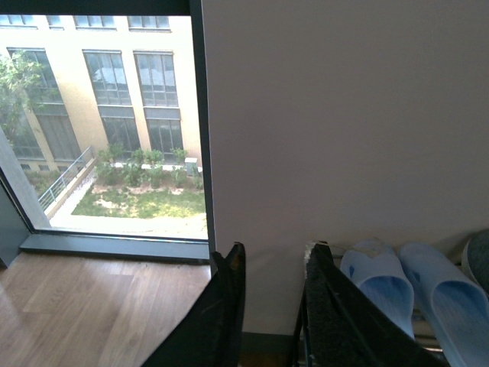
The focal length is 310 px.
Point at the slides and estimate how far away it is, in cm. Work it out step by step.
Pixel: (434, 279)
Edge pixels: (424, 317), (480, 286)
Apparent span = sqrt((480 - 424)**2 + (317 - 286)**2) = 64 px
Real span ~ 9.2 cm
Distance from the camera = focal length * real span / apparent span = 310 * 9.2 / 64 = 44.6 cm
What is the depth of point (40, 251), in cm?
117.8
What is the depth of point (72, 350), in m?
0.858
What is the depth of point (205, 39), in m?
0.374
